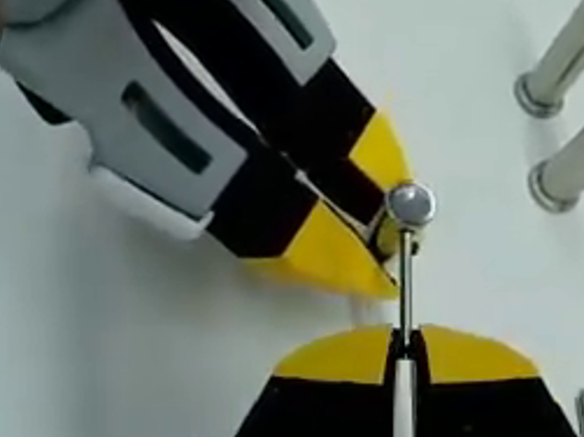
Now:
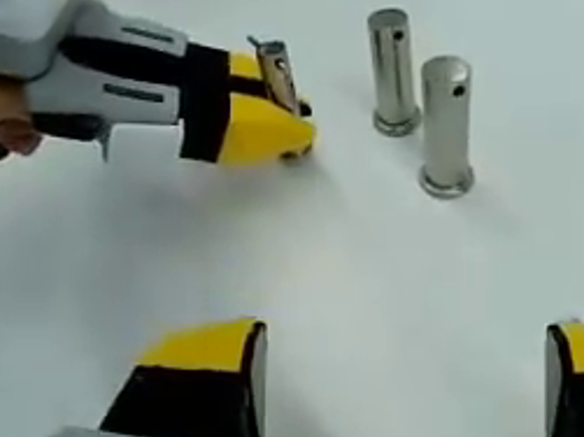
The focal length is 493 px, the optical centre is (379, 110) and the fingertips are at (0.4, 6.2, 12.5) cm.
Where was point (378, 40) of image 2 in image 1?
[581, 24]
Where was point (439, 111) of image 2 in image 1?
out of view
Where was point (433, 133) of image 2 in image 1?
[578, 151]
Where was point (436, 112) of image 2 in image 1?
out of view
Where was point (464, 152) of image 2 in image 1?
out of view
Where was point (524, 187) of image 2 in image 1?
out of view
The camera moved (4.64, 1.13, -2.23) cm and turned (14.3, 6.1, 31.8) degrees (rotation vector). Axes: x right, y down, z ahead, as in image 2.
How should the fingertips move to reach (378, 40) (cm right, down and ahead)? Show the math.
Match in image 1: (581, 24)
Lens distortion: too large to triangulate
Estimated depth ≈ 23.0 cm
Right of the camera = (x - centre x) · depth / focal length = (378 - 379) · 23.0 / 493 = 0.0 cm
Down from the camera = (y - centre y) · depth / focal length = (40 - 110) · 23.0 / 493 = -3.3 cm
From the fingertips = (right, down, depth) - fingertips = (0.0, -3.3, 23.0) - (0.4, 6.2, 12.5) = (-0.4, -9.5, 10.5) cm
Between the fingers? no
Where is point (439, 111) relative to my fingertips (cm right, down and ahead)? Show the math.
Match in image 1: out of view, so can't triangulate
Estimated depth ≈ 19.8 cm
Right of the camera = (x - centre x) · depth / focal length = (439 - 379) · 19.8 / 493 = 2.4 cm
Down from the camera = (y - centre y) · depth / focal length = (111 - 110) · 19.8 / 493 = 0.0 cm
From the fingertips = (right, down, depth) - fingertips = (2.4, 0.0, 19.8) - (0.4, 6.2, 12.5) = (2.0, -6.2, 7.3) cm
Between the fingers? no
